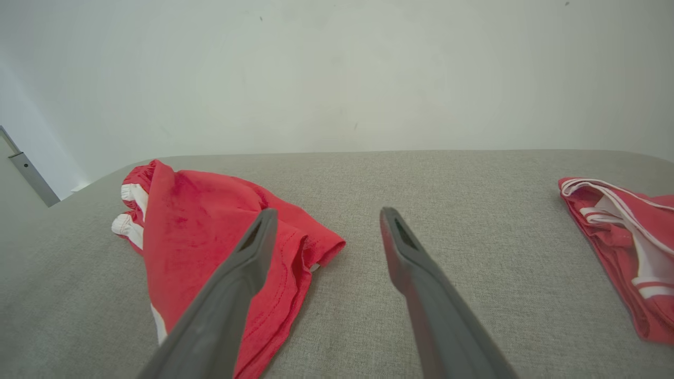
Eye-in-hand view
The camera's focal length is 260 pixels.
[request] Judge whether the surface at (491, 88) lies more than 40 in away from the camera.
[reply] No.
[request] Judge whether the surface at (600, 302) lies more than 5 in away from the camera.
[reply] Yes.
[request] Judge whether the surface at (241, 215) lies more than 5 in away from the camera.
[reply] Yes.
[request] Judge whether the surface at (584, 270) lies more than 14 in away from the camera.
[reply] No.
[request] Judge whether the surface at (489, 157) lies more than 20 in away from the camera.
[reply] No.
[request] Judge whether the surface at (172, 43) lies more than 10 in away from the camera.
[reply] Yes.
